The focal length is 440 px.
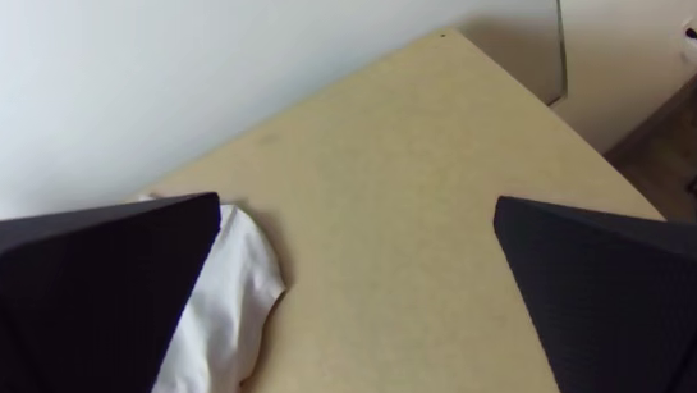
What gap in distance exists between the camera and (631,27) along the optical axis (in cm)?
82.2

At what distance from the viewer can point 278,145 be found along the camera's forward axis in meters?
0.585

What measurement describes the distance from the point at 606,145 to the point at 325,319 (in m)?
1.075

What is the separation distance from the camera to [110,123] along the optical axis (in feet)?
1.896

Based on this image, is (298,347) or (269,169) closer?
(298,347)

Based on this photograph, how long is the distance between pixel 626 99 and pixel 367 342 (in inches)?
40.79

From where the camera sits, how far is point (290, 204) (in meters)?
0.516

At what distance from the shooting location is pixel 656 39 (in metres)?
0.892

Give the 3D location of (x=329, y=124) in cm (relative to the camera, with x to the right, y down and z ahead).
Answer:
(-2.5, -9.4, 57.1)

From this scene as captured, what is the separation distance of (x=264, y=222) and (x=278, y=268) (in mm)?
74

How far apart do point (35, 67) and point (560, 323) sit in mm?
644

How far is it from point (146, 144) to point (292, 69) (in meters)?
0.254

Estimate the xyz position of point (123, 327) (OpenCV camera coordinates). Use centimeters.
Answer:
(-4.0, 2.6, 7.0)

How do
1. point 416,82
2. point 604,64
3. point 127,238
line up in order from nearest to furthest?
point 127,238, point 416,82, point 604,64

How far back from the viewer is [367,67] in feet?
2.005

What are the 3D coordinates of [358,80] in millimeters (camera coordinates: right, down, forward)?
(14, -163, 603)

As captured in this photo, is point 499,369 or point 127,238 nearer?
point 127,238

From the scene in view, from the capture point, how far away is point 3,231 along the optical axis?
0.053 metres

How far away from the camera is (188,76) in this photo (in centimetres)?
57.1

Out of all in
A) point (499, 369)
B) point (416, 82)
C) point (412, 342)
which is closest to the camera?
point (499, 369)

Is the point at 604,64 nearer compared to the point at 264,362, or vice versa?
the point at 264,362

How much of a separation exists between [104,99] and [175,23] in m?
0.158

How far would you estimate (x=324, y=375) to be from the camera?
1.239 ft
